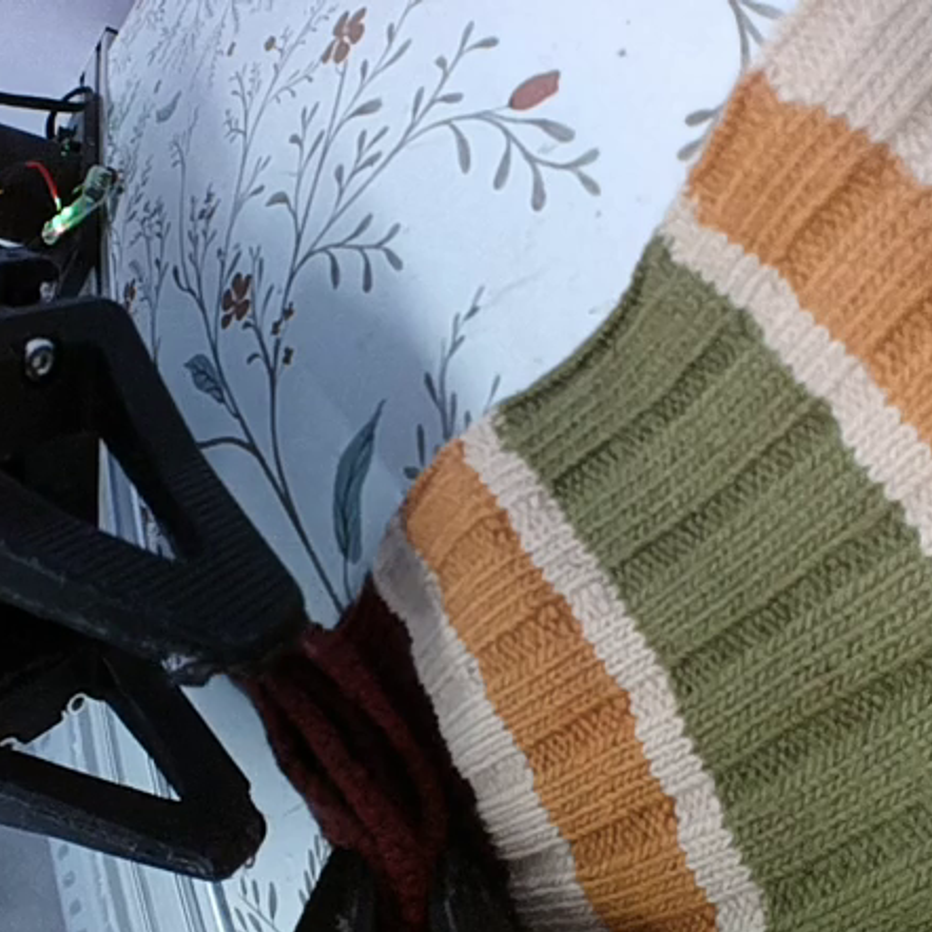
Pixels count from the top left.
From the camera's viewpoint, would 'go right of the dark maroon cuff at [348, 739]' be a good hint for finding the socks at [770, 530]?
yes
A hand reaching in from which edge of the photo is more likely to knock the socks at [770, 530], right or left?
right
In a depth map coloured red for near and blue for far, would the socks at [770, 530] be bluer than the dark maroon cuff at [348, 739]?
no
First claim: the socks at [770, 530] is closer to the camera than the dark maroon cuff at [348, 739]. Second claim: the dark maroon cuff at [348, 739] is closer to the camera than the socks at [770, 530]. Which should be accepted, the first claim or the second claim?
the first claim
